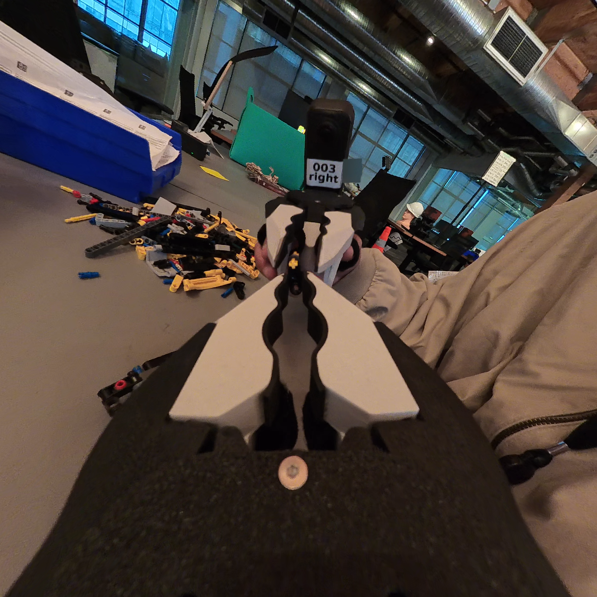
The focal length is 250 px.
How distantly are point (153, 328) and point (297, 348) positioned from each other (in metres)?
0.154

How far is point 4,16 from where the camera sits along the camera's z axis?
0.778m

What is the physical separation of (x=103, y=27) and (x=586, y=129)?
7.260m

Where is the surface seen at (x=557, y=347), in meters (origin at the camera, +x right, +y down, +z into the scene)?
(0.268, 0.051, 0.259)

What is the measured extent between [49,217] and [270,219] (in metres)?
0.275

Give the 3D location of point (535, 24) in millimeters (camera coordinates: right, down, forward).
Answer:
(2800, -3245, 2962)

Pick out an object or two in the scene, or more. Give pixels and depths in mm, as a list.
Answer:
- blue bin [80, 142]: 350 mm
- grey table [64, 322]: 198 mm
- yellow axle [292, 264]: 142 mm

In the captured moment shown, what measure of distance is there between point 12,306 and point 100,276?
7.1 cm

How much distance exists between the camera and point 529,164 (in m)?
4.516

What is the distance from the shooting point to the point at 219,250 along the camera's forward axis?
0.365m

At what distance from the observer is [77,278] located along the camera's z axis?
23.8 centimetres

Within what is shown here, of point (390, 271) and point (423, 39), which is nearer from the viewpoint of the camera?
point (390, 271)

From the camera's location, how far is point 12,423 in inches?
5.47

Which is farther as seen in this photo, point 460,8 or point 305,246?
point 460,8

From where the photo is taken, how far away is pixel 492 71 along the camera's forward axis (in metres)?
2.952

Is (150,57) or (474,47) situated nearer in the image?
(474,47)

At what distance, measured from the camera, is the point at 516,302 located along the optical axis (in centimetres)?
30.6

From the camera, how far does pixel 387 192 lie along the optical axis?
1246 millimetres
